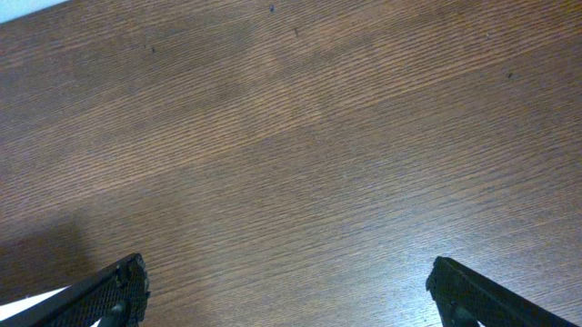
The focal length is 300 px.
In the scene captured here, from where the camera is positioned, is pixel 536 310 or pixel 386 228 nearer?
pixel 536 310

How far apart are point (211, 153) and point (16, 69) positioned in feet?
0.540

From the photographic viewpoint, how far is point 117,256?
0.751 feet

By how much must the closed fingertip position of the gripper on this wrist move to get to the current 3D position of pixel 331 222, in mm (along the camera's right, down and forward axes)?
(33, 10, 130)

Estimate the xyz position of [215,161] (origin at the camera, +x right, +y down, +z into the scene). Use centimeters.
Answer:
(-5.6, -0.1, 22.5)

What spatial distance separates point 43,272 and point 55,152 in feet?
0.313

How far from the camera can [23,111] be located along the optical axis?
8.93 inches

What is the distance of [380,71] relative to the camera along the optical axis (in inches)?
8.65

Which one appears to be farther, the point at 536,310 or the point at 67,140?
the point at 67,140

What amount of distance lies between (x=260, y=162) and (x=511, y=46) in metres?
0.206

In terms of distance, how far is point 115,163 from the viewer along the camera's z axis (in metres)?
0.227

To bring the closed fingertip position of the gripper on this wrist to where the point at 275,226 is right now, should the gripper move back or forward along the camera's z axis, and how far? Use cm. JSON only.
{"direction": "forward", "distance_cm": 13.1}

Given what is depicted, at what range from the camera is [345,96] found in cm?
22.1

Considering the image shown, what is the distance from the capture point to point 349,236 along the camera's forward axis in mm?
224

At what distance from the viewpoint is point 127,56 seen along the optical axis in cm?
22.4

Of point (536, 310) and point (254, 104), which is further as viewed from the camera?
point (254, 104)

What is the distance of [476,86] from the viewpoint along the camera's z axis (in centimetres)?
21.9

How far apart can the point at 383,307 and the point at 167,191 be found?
189 millimetres

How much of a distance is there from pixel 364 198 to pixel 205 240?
0.125m

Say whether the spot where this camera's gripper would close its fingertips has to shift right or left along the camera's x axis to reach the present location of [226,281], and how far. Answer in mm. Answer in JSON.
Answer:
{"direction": "left", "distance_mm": 47}

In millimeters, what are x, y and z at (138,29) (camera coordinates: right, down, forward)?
(-114, -101, 223)

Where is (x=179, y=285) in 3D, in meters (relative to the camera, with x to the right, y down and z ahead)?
(-0.085, 0.096, 0.229)

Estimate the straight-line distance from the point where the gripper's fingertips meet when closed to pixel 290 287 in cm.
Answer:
14.6

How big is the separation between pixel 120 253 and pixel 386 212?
0.685ft

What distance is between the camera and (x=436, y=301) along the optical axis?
91 mm
